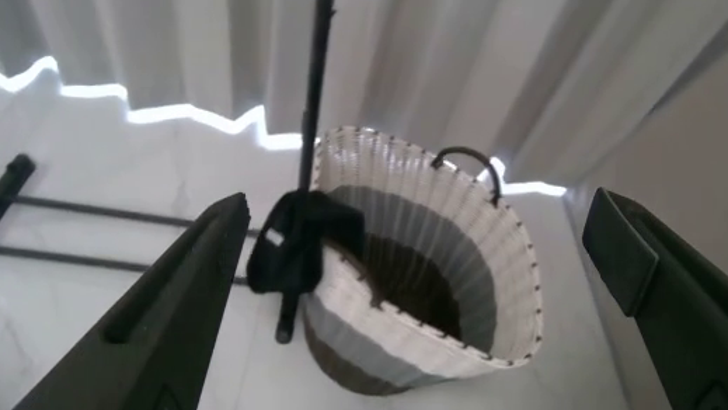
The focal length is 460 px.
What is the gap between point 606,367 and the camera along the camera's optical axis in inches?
47.58

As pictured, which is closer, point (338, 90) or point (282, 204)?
point (282, 204)

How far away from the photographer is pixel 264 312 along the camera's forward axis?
1095 mm

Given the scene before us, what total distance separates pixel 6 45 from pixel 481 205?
1316 mm

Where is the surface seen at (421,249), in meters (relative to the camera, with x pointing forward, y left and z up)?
(1.071, -0.138, -0.105)

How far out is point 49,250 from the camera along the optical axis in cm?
107.6

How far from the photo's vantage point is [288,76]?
3.988 feet

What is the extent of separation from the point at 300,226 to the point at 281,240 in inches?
2.37

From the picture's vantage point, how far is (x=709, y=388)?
12.3 centimetres

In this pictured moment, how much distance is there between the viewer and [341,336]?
0.835m

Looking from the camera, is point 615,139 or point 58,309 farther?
point 615,139

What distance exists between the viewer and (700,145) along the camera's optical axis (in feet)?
3.707

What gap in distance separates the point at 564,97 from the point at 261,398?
3.580 feet

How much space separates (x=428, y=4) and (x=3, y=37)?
3.660ft

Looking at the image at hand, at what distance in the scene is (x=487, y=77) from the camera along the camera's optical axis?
3.897 feet

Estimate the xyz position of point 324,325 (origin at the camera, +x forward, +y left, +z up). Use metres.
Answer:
(0.851, 0.072, -0.225)

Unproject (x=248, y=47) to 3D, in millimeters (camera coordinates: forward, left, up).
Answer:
(1189, 295, 407)

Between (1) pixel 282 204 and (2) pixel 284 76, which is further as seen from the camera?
(2) pixel 284 76

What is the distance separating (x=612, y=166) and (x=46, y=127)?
166.4 centimetres

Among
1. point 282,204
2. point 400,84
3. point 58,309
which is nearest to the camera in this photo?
point 282,204

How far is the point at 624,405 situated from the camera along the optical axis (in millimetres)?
1154

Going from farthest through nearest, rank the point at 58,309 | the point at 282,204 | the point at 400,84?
the point at 400,84 > the point at 58,309 > the point at 282,204

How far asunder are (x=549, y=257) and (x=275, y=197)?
2.803 ft
